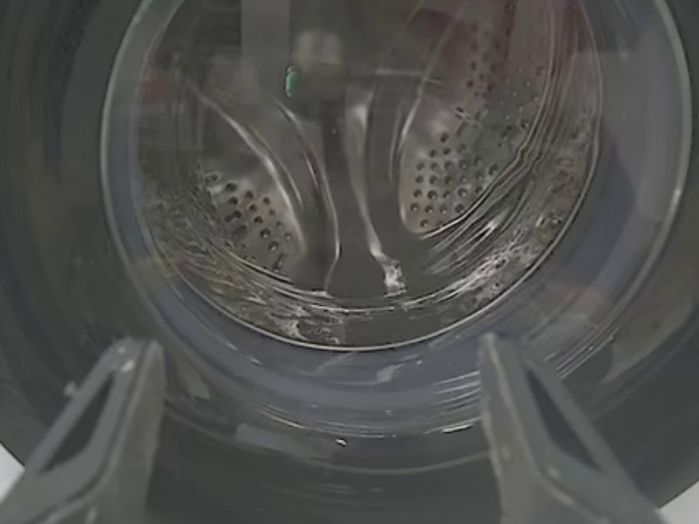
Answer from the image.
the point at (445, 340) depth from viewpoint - 52 cm.
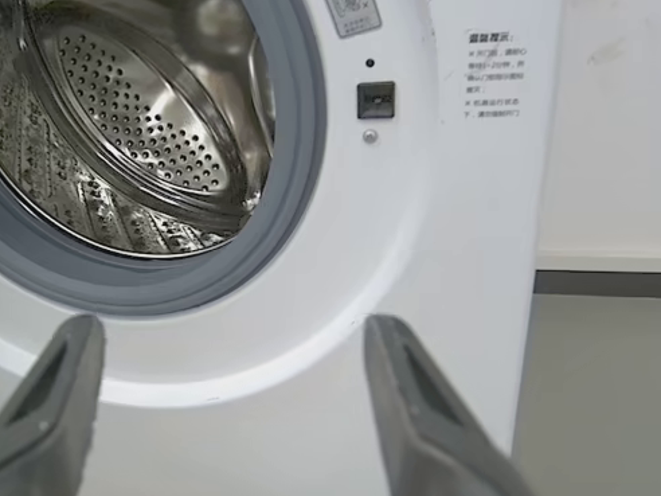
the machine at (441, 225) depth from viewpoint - 43 cm.
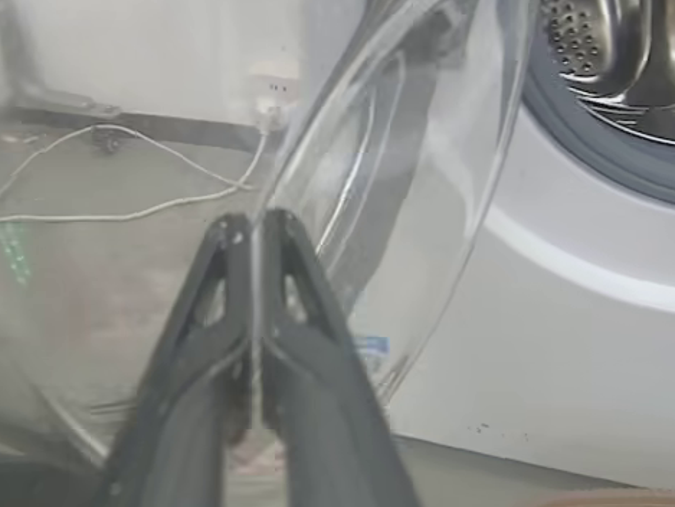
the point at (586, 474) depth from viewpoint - 69 cm.
